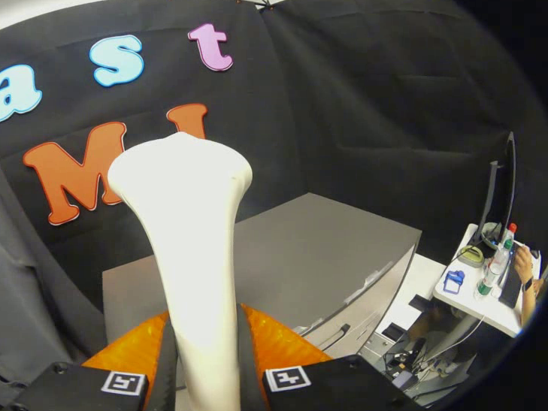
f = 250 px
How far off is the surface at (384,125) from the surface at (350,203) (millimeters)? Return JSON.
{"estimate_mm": 513}
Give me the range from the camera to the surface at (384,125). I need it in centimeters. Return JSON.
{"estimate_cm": 101.2}
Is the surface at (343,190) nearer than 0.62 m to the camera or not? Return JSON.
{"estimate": false}
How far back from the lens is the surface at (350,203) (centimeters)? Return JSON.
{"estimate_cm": 130.9}
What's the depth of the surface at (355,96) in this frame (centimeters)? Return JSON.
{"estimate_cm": 104.1}
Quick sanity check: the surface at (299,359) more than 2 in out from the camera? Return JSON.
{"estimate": true}
